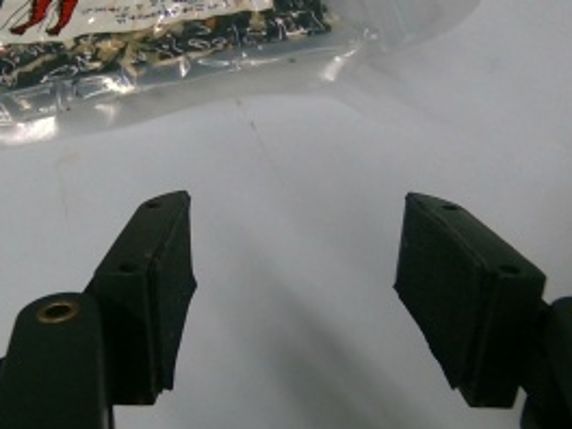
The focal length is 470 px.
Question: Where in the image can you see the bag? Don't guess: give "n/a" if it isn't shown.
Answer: x=124, y=27

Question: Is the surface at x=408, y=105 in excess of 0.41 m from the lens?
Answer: no

